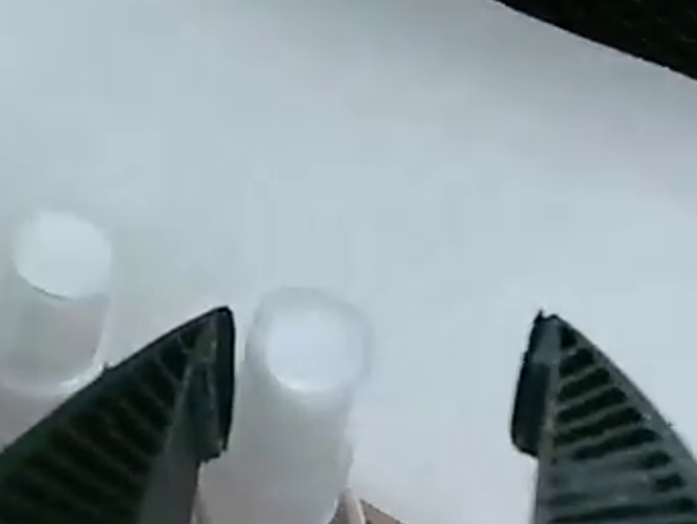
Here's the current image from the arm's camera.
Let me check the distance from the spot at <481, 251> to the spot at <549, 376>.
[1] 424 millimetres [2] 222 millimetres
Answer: [2] 222 millimetres
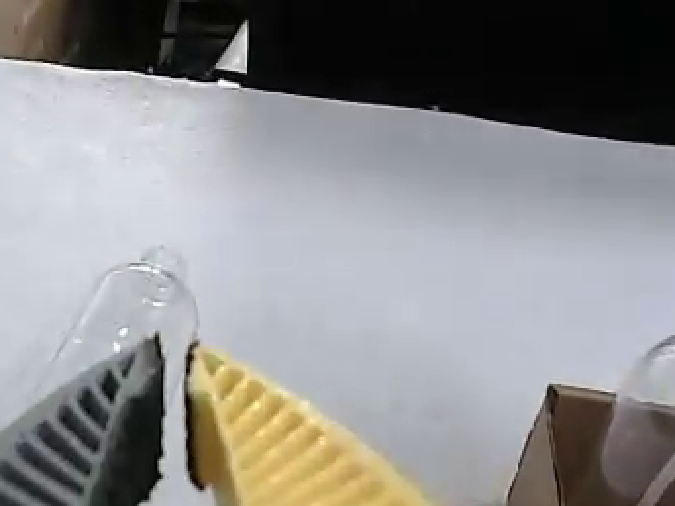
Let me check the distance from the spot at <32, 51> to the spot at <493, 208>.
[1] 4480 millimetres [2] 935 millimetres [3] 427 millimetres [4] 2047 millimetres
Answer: [2] 935 millimetres
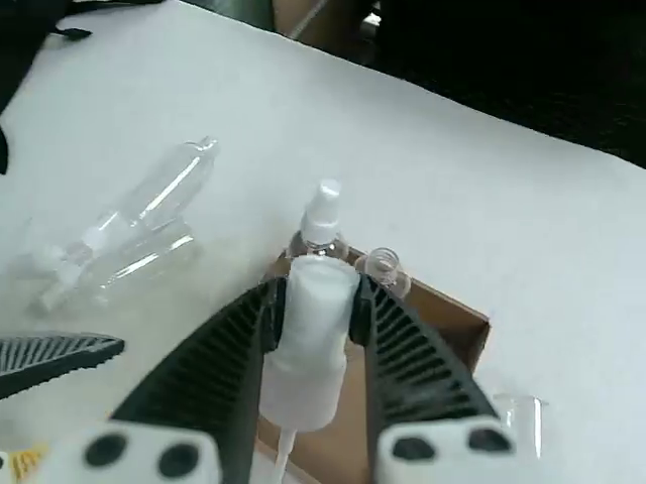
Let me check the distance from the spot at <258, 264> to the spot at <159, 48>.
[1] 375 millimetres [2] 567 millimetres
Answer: [1] 375 millimetres
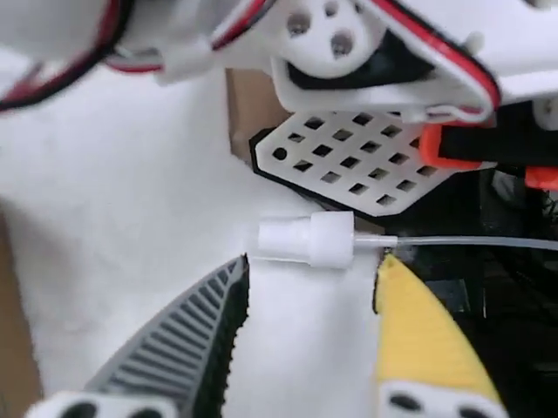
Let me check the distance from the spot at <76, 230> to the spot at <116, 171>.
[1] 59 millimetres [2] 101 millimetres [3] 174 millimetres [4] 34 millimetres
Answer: [4] 34 millimetres
